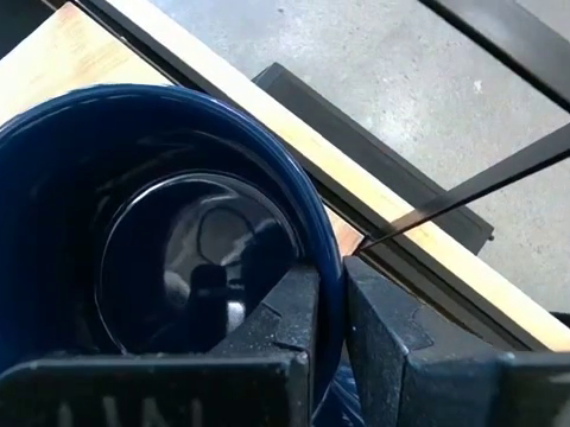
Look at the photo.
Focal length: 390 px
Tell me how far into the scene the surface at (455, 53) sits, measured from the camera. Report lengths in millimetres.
I'd say 1156 mm.

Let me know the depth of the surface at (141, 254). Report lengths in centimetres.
That's 15.4 cm.

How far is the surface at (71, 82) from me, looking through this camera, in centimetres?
Around 20.2 cm.

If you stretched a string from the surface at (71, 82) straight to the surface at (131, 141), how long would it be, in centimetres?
Straight line: 10.5 cm.

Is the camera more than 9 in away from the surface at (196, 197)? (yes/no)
no

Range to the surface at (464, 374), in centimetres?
It's 4.0 cm away.

